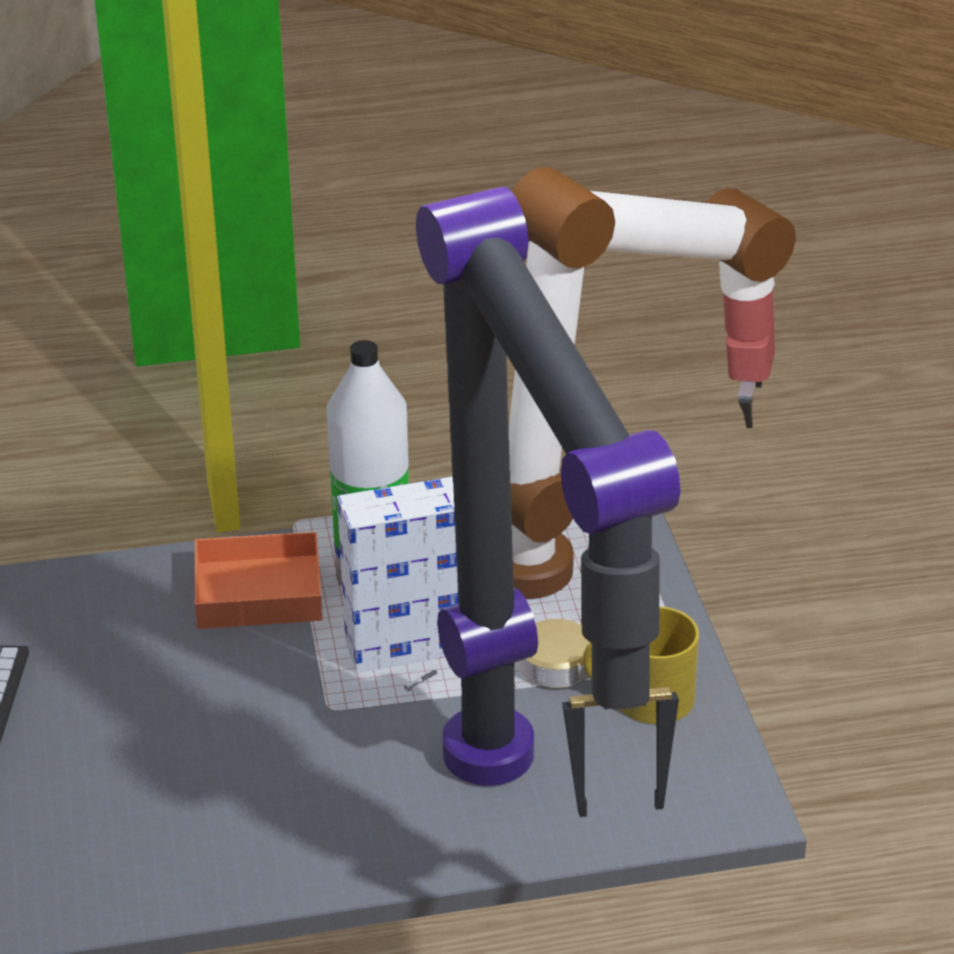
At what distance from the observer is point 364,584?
8.438 feet

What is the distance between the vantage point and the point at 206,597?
2746 mm

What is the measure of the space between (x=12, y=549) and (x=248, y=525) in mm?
419

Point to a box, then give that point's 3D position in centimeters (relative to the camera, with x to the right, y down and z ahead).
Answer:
(397, 571), at (-8.5, 10.2, 257.4)

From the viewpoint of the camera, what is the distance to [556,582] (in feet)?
8.981

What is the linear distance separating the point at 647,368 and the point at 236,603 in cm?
215.0

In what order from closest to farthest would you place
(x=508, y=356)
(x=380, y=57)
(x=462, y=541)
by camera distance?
(x=508, y=356) < (x=462, y=541) < (x=380, y=57)

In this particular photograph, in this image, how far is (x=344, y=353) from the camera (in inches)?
188.03

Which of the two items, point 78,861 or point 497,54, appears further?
point 497,54

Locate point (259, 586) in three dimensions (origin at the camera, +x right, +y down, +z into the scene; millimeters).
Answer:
(-250, 125, 2762)

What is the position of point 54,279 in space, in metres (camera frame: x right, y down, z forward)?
(-0.880, -0.413, 5.015)

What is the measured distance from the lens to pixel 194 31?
12.242 ft

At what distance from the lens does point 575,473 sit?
6.793ft

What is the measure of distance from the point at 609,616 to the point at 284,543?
77.0 cm

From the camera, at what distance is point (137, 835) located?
8.019 feet

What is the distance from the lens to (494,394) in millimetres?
2253

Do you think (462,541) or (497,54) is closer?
(462,541)

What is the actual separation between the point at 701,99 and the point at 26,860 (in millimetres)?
3599

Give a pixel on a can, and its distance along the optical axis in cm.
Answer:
[556, 654], 261.0 cm
